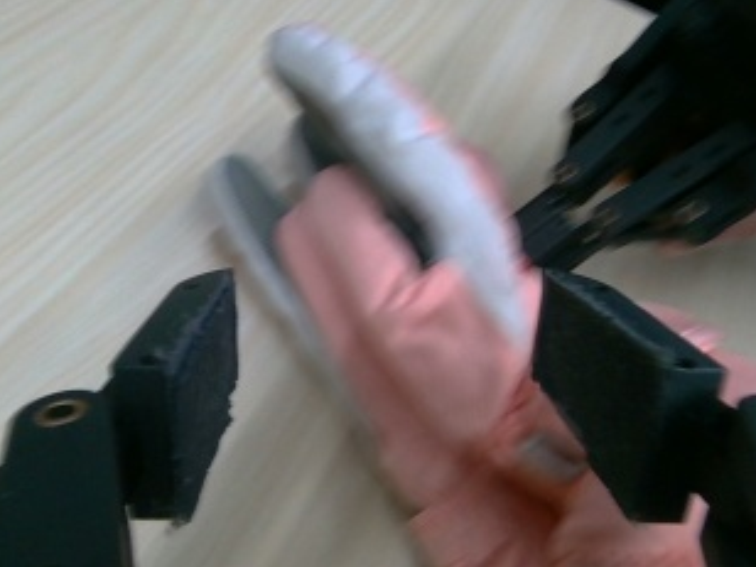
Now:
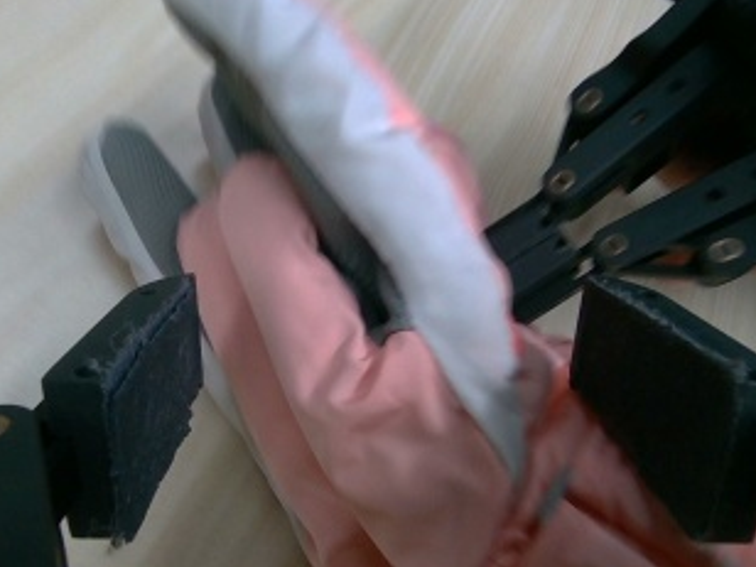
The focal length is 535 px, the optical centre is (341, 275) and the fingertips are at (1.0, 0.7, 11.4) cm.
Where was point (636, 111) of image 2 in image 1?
[620, 115]
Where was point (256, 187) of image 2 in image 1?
[333, 186]
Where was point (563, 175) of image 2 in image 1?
[569, 167]
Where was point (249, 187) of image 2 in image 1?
[331, 192]
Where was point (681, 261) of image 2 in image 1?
[662, 226]
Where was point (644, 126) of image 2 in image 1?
[625, 126]
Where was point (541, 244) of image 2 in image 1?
[549, 221]
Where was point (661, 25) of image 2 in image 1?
[633, 51]
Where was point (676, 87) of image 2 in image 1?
[648, 94]
